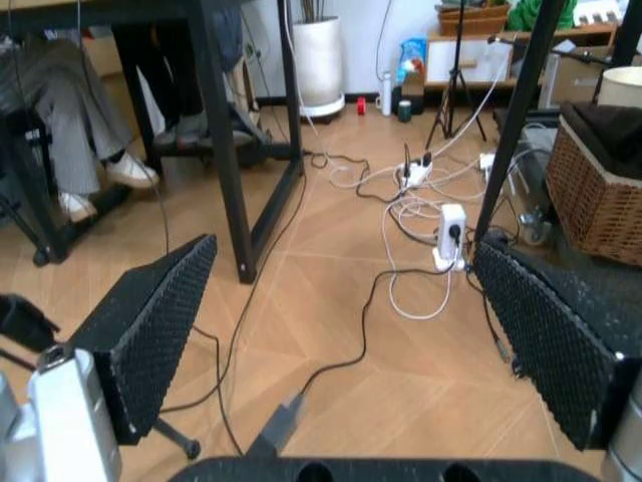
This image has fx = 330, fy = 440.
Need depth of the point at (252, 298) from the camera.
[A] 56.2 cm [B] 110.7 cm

[B] 110.7 cm

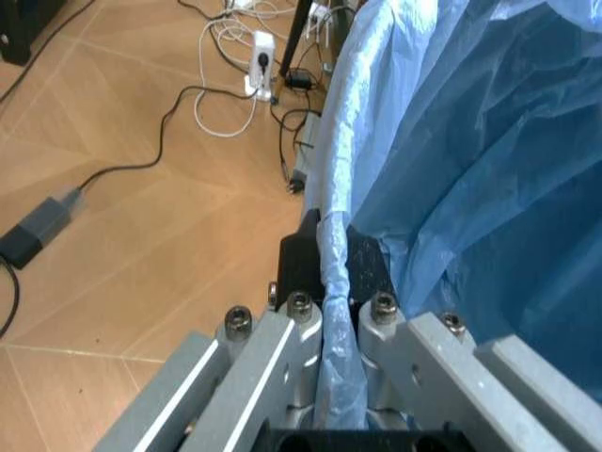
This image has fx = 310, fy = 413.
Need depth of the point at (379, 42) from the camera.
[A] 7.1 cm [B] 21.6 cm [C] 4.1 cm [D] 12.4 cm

[D] 12.4 cm

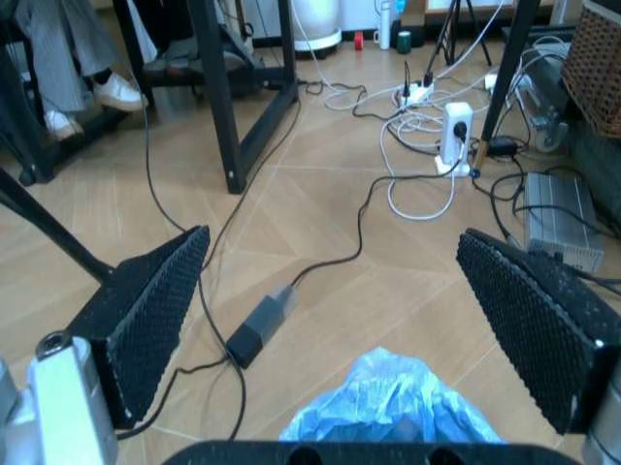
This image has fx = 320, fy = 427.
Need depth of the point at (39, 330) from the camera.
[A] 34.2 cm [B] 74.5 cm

[B] 74.5 cm

